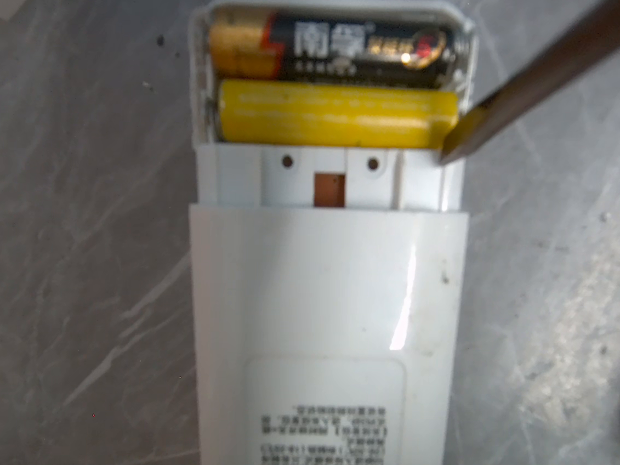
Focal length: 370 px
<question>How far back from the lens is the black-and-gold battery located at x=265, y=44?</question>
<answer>6 cm</answer>
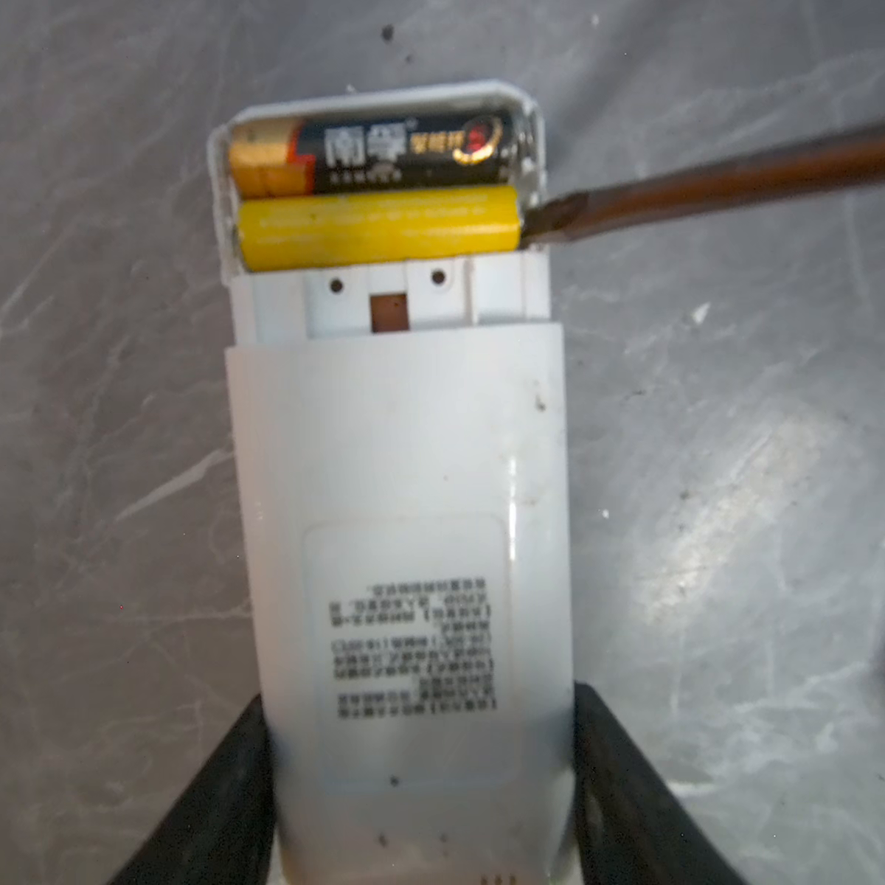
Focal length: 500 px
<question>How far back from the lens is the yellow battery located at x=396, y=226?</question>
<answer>7 cm</answer>
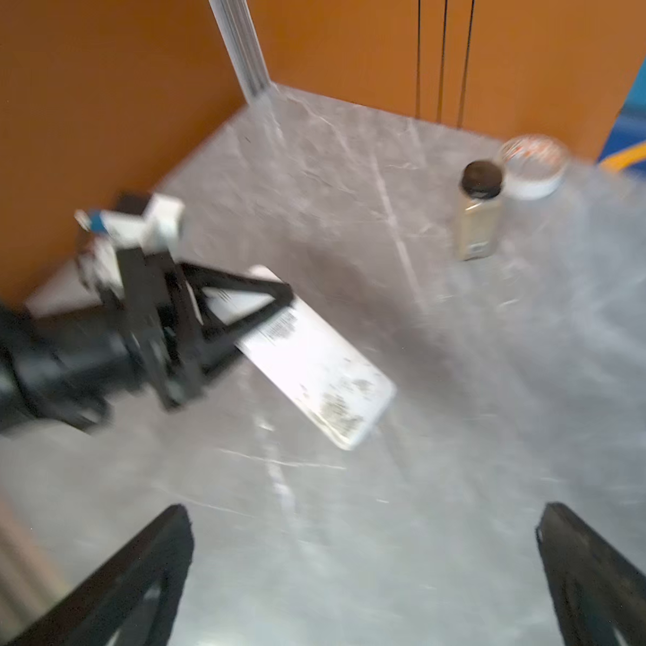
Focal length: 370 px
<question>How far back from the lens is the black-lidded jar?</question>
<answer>38 cm</answer>
